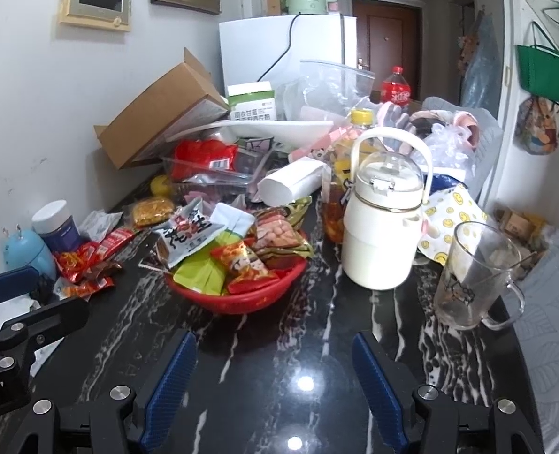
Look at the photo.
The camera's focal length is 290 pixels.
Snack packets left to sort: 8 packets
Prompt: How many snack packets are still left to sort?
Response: There are 8 packets left to sort.

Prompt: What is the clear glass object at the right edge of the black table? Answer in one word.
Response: Mug

Prompt: Work out how far point (183, 165) is from the camera's viewpoint. (in metres)
Response: 0.550 m.

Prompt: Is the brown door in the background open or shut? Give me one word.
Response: Shut

Prompt: Check whether the distance from the camera to the cream jug at (384, 229) exceeds 0.46 m.
Response: No.

Prompt: depth of point (133, 361)
(in metres)
Response: 0.269 m.

Prompt: What's the distance to the red basket at (252, 299) from the camera position? (in metres)
Response: 0.278 m.

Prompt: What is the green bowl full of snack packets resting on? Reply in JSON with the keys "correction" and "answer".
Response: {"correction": "The bowl holding the snack packets is red, not green.", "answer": "a black marbled tabletop"}

